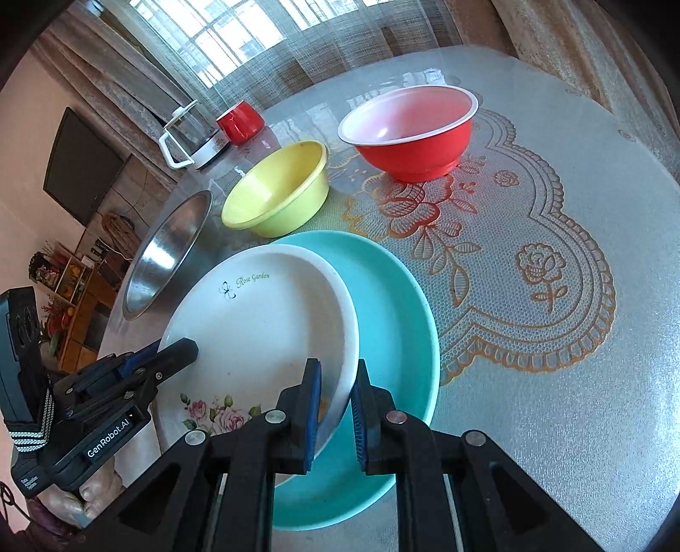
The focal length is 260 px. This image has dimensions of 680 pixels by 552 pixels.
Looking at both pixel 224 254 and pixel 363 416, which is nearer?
pixel 363 416

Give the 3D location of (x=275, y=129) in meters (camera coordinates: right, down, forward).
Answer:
(-0.118, -0.334, 0.436)

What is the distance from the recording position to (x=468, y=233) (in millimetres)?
147

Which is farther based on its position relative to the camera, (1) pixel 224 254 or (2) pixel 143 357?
(1) pixel 224 254

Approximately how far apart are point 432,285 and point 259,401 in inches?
4.81

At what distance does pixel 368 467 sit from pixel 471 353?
0.267ft

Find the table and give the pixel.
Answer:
(574, 212)

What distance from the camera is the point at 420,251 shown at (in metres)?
0.158

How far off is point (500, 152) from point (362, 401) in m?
0.221

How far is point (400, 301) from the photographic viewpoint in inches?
5.47

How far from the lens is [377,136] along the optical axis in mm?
204

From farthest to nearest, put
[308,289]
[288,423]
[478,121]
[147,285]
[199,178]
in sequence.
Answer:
1. [199,178]
2. [147,285]
3. [478,121]
4. [308,289]
5. [288,423]

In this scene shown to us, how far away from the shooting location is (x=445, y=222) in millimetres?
159

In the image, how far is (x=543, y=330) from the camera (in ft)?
0.331

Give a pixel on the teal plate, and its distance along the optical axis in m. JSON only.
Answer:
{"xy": [395, 305], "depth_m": 0.141}

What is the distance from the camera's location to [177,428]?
5.32 inches

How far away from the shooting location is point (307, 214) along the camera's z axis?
210 mm

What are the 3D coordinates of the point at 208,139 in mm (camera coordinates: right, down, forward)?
(-313, -391, 508)

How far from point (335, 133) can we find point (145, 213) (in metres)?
1.697
